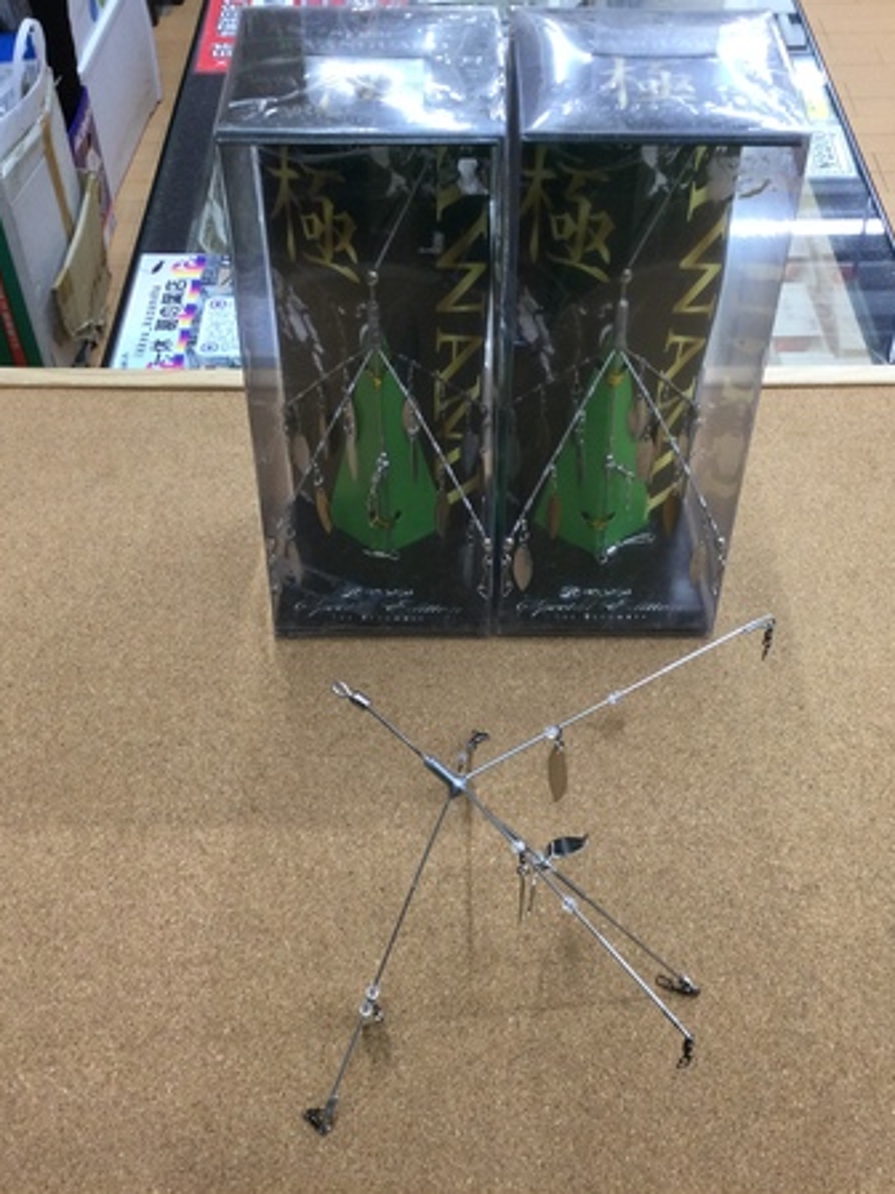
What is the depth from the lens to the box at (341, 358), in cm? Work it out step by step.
Opposite edges: (360, 9), (360, 635)
Real span across the line of sight ≈ 24.1 cm
Apparent span = 635 - 9 = 626 px
Focal length ≈ 1430 px
Depth = focal length × real span / apparent span = 1430 × 24.1 / 626 = 55.1 cm
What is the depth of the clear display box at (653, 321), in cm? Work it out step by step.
Opposite edges: (661, 10), (645, 632)
Real span across the line of sight ≈ 24.1 cm
Apparent span = √((661 - 645)² + (632 - 10)²) = 622 px
Depth = focal length × real span / apparent span = 1430 × 24.1 / 622 = 55.4 cm
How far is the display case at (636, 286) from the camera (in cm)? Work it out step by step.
Opposite edges: (659, 10), (640, 636)
Real span across the line of sight ≈ 24.2 cm
Apparent span = √((659 - 640)² + (636 - 10)²) = 626 px
Depth = focal length × real span / apparent span = 1430 × 24.2 / 626 = 55.3 cm
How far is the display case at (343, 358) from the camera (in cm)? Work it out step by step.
Opposite edges: (359, 9), (359, 635)
Real span across the line of sight ≈ 24.1 cm
Apparent span = 635 - 9 = 626 px
Depth = focal length × real span / apparent span = 1430 × 24.1 / 626 = 55.1 cm
